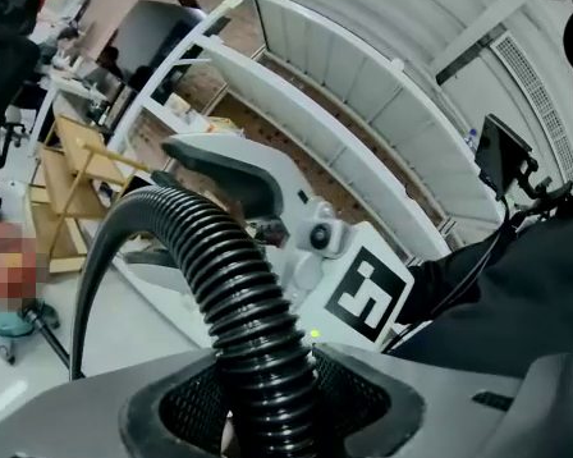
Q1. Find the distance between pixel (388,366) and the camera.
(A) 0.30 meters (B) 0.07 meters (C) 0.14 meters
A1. (B) 0.07 meters

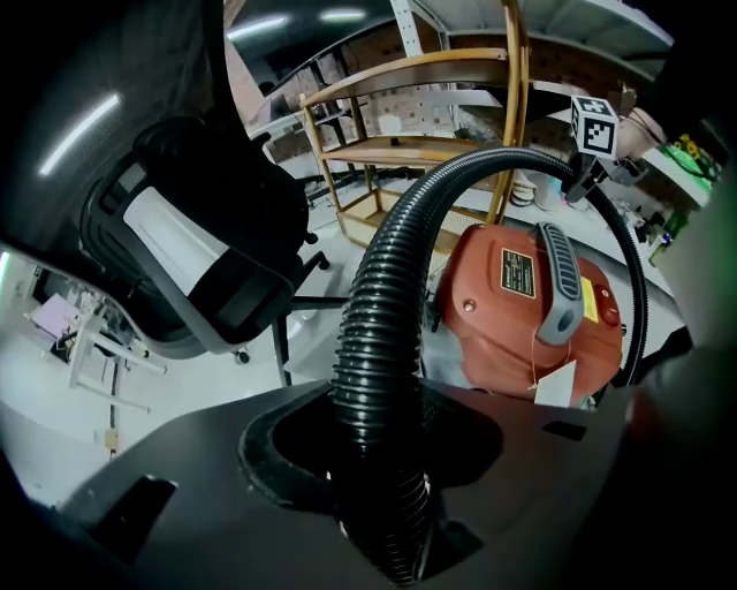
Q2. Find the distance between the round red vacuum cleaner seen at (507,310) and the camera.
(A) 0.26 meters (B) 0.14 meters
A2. (B) 0.14 meters

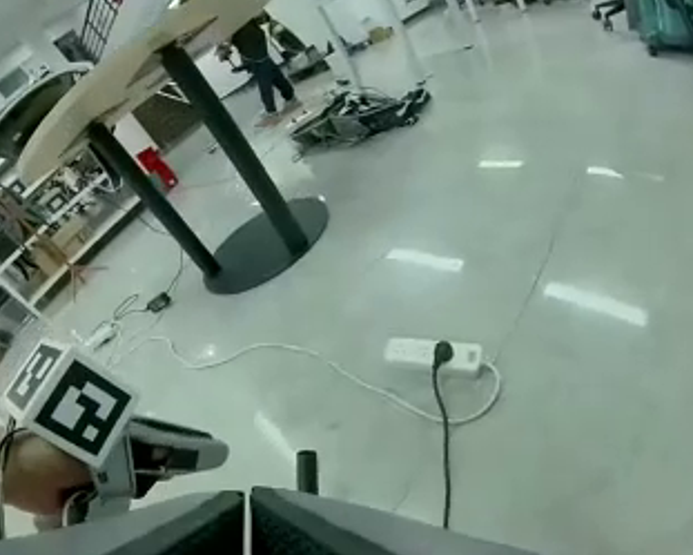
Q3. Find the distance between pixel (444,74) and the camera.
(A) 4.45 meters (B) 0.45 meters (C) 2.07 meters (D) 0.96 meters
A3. (C) 2.07 meters

